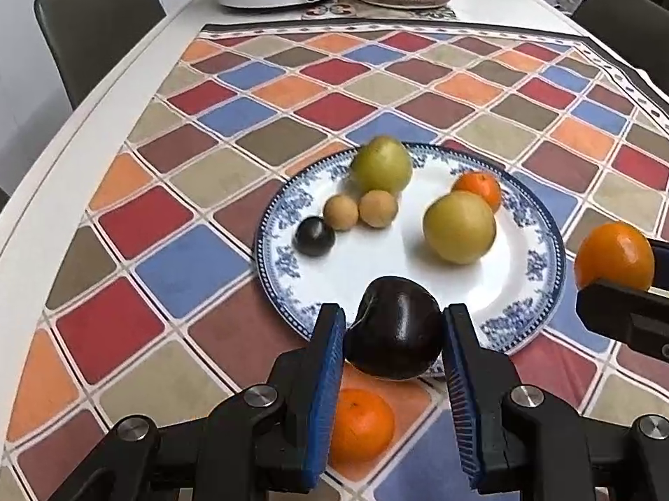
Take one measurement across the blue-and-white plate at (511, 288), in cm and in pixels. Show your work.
Physical size: about 22.2 cm
Opposite edges: (257, 234), (564, 254)
Apparent size = sqrt((564 - 257)^2 + (254 - 234)^2) = 308 px
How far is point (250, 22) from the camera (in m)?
0.690
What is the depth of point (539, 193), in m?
0.372
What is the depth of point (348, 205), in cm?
31.0
